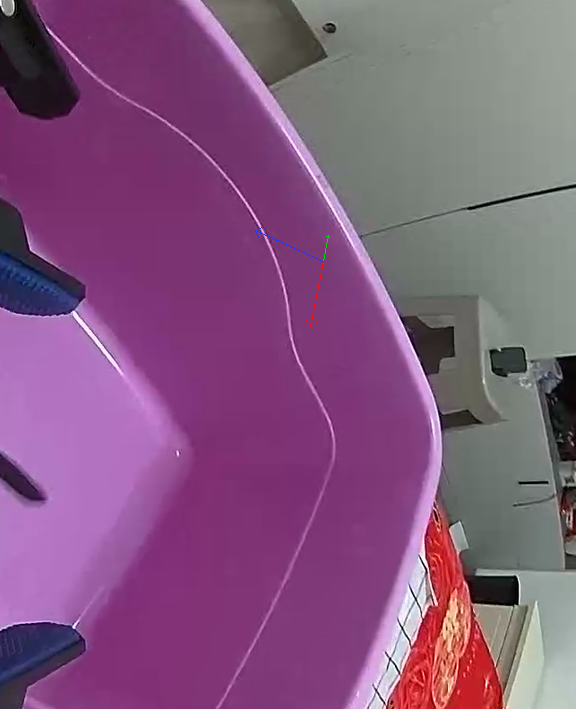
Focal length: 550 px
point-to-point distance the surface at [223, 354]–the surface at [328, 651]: 181 millimetres
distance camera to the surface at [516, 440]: 1792 millimetres
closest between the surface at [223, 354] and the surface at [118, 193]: The surface at [118, 193]
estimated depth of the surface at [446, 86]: 1285 millimetres
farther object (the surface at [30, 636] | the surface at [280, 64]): The surface at [280, 64]
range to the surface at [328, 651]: 231 millimetres
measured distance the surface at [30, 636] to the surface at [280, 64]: 1925 millimetres
